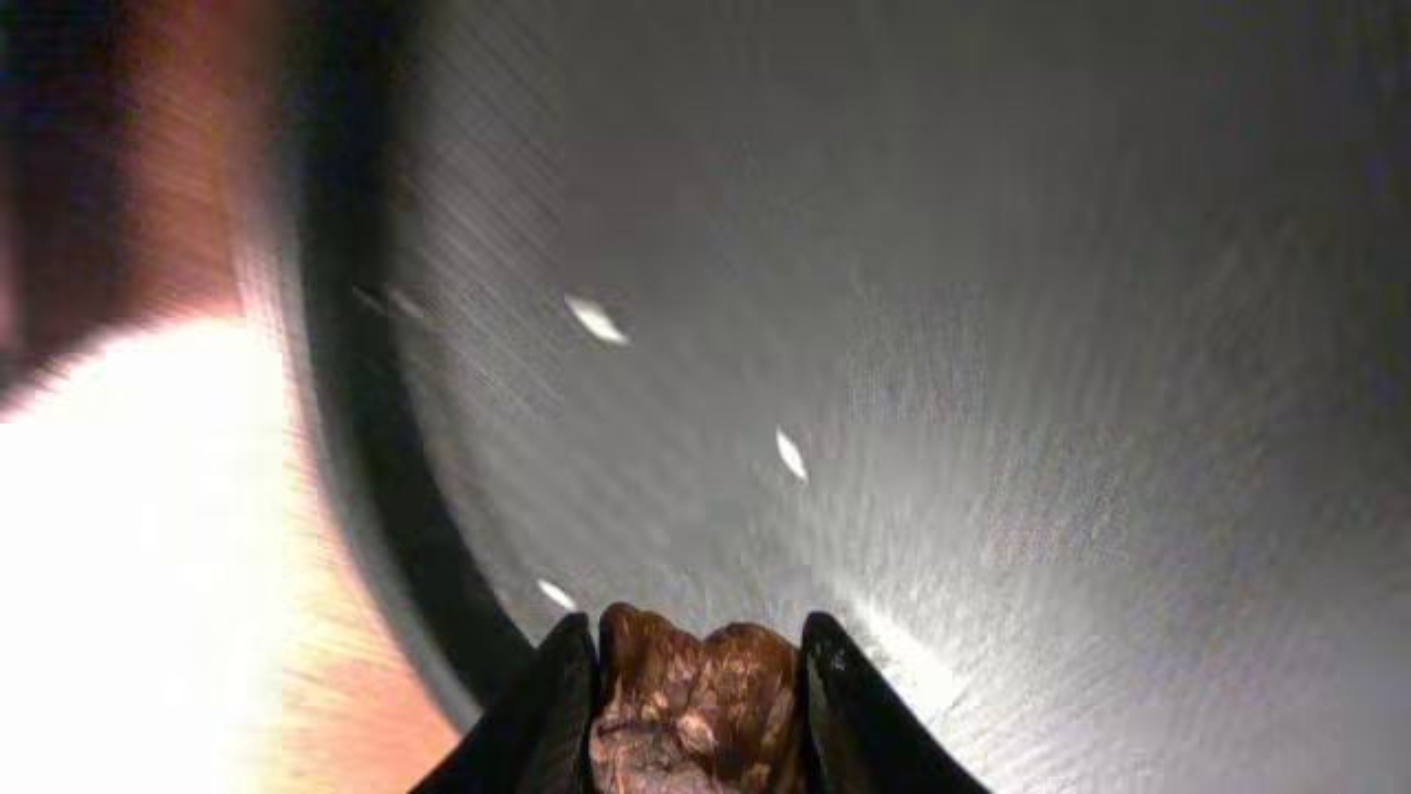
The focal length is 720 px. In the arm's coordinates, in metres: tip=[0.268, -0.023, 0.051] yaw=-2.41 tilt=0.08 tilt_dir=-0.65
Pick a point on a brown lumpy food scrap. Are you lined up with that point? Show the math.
Brown lumpy food scrap: pixel (702, 713)
Going straight down, the gripper lands at: (699, 652)
Error right in the image ≈ 0.001 m
Error up in the image ≈ 0.004 m
Image right, in the arm's axes = (cos(yaw), sin(yaw)) = (cos(-2.41), sin(-2.41)) = (-0.744, -0.668)
Image up, in the arm's axes = (-sin(yaw), cos(yaw)) = (0.668, -0.744)
Move = error right × image right + error up × image up = 0.001 × (-0.744, -0.668) + 0.004 × (0.668, -0.744) = (0.002, -0.004) m
New position = tip + move = (0.268, -0.023) + (0.002, -0.004) = (0.270, -0.027) m
Distance to move = √(0.002² + (-0.004)²) = 0.004 m
Lined up (within 0.02 m)? 0.004 < 0.02, so yes
